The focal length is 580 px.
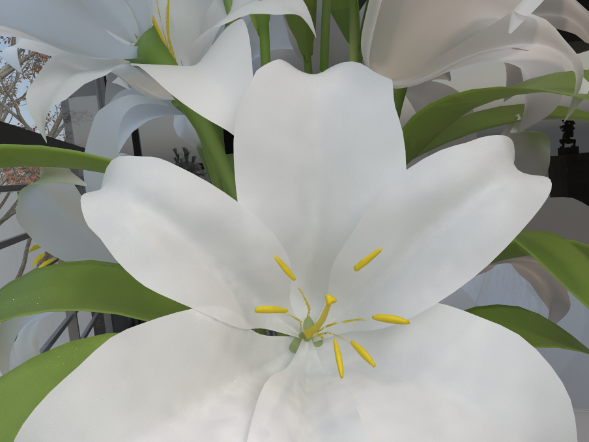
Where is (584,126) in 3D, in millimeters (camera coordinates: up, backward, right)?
(678, -4121, 2076)

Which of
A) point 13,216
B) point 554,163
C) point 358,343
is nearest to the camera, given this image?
point 358,343

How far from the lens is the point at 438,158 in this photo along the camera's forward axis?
22cm

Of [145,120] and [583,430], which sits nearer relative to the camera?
[145,120]

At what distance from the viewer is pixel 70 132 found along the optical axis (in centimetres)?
410

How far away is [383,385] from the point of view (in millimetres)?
230

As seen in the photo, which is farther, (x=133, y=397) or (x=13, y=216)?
(x=13, y=216)

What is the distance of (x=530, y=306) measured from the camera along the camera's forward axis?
2242 millimetres

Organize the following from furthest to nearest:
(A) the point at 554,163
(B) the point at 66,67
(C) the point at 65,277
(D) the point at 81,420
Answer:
(A) the point at 554,163 > (C) the point at 65,277 > (B) the point at 66,67 > (D) the point at 81,420

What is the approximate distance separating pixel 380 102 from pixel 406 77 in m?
0.05

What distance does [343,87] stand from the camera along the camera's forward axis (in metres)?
0.24

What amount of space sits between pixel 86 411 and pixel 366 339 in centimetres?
12

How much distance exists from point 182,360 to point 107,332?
418cm

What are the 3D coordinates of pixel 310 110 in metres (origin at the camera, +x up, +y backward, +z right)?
(0.05, -0.24, 0.01)

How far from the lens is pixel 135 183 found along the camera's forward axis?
0.22 metres

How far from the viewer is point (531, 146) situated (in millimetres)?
397

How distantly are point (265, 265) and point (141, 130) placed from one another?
3.47 meters

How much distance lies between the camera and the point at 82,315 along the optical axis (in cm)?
245

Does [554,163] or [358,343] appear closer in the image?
[358,343]

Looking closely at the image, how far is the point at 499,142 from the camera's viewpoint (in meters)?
0.23

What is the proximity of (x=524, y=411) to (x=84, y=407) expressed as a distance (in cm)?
15

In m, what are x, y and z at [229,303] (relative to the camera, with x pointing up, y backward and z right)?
(-0.03, -0.23, -0.03)

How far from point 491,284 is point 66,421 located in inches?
94.1
